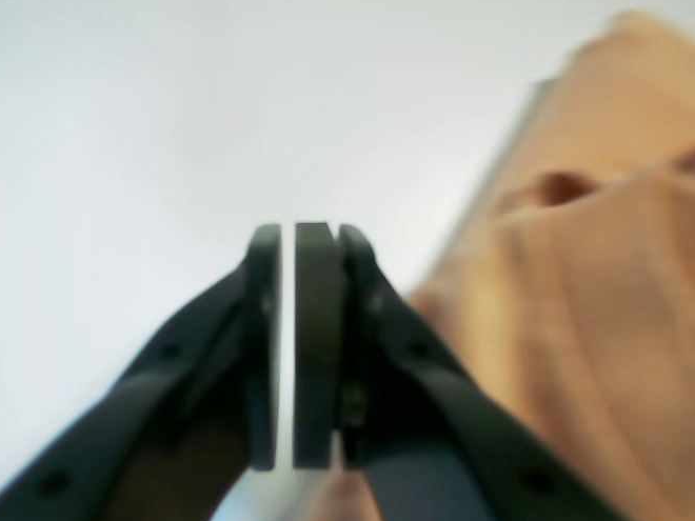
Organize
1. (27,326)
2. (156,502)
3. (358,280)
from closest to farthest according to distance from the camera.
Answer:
1. (156,502)
2. (358,280)
3. (27,326)

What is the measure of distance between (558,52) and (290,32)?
0.072 metres

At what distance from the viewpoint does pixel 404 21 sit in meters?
0.159

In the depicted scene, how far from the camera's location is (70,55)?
0.148m

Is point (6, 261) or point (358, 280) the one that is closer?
point (358, 280)

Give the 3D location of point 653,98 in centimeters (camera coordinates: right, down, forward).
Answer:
(7.8, -4.1, 15.5)

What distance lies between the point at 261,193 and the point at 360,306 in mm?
62

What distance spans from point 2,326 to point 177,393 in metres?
0.085

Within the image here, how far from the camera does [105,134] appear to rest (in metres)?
0.145

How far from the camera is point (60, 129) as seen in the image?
0.144 meters

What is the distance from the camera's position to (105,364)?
0.134 meters

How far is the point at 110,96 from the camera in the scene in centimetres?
14.7

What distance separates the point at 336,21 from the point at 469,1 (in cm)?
3.7

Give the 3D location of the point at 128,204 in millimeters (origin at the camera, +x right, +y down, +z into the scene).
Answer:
(-55, -14, 142)

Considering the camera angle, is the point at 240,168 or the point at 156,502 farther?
the point at 240,168

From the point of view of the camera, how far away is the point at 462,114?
15.6 cm

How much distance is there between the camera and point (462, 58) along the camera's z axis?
0.159 m

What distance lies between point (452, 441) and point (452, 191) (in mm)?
92

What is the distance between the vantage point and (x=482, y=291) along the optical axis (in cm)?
13.5

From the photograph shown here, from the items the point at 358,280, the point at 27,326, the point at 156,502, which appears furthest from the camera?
the point at 27,326

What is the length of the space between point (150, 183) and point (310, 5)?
0.211 feet

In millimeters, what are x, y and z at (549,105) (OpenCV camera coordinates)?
(52, -40, 157)

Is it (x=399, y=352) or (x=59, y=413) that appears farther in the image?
(x=59, y=413)
